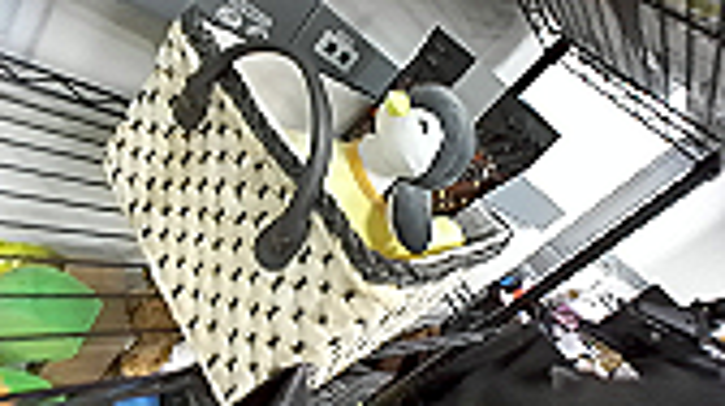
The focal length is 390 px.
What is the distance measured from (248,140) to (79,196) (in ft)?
1.463

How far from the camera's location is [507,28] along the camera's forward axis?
71.1 cm

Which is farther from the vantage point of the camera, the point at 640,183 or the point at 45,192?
the point at 640,183

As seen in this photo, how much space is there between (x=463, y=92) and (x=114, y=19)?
418 mm

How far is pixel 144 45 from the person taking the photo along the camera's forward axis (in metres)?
0.471

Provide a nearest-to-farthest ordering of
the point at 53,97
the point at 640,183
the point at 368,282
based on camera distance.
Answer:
1. the point at 368,282
2. the point at 53,97
3. the point at 640,183

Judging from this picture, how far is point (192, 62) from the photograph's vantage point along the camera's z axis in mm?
286

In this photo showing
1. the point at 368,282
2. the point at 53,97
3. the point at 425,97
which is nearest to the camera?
the point at 368,282

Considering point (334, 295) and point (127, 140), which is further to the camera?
point (127, 140)

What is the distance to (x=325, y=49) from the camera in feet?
1.744

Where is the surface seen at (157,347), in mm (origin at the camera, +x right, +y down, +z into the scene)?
(-280, 188, 540)

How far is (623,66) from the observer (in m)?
0.560

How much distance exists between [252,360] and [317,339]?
0.059 metres

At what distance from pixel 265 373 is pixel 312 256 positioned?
0.092m

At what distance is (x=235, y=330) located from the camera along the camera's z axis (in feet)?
0.910

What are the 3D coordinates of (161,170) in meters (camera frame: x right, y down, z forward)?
(-0.156, -0.034, 0.307)

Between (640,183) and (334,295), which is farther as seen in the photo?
(640,183)

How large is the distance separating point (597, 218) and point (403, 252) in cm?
194.3

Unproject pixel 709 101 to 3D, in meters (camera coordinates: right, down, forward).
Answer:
(0.397, -0.126, 0.432)

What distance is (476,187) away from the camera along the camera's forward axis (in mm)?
452

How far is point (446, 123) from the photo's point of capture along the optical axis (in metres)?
0.315

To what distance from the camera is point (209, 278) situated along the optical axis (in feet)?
0.939

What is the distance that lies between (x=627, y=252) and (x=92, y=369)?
273.9 centimetres
